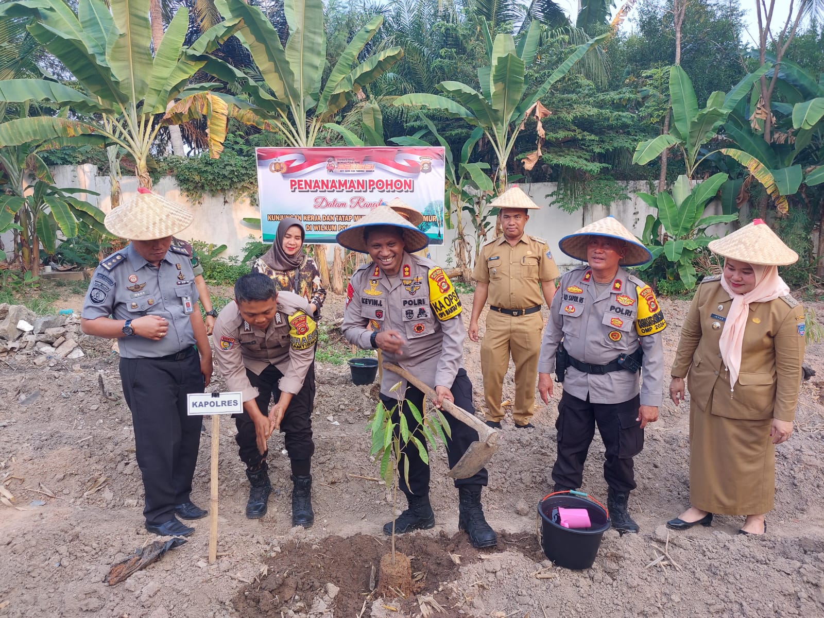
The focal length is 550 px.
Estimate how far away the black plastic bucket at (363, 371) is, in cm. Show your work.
Edges: (348, 363), (378, 363)
Real span ~ 28.3 cm
Span in the image = 378 - 348 = 30 px
Distance from the camera = focal length * real span / span in the image = 550 * 28.3 / 30 = 518.8 cm
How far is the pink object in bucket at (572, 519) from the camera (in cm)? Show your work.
Edges: (557, 522), (590, 522)
Real span ~ 16.9 cm
Span in the image = 590 - 557 = 33 px
Distance from the camera = focal length * real span / span in the image = 550 * 16.9 / 33 = 281.7 cm
